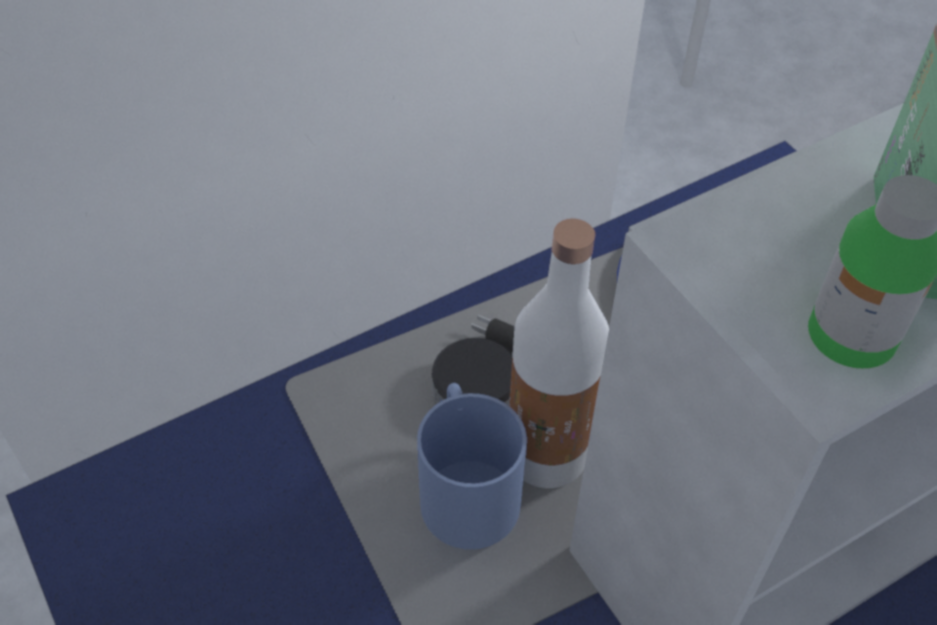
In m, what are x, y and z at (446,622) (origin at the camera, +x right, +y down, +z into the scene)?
(-0.018, 0.261, 0.921)

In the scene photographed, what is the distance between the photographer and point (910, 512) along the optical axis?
97.9 cm

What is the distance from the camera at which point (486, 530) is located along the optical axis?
0.940m

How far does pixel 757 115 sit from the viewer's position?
2.358 metres

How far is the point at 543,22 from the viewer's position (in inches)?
54.37

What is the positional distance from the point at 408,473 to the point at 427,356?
0.439 ft

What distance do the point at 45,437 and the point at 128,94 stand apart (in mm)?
527

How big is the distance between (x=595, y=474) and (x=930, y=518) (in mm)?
349

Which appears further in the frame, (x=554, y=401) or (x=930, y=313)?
(x=554, y=401)

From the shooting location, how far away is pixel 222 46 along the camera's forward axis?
45.18 inches

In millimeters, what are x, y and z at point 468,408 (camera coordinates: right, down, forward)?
(0, 83, 947)

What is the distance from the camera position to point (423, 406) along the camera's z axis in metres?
1.057

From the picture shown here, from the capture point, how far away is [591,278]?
1.160 metres

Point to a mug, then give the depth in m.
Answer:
(470, 455), 1.007 m

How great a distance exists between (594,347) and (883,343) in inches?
12.33

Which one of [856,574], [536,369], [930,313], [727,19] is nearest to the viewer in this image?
[930,313]

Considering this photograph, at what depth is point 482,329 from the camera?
1.086 metres

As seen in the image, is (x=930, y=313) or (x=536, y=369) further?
(x=536, y=369)
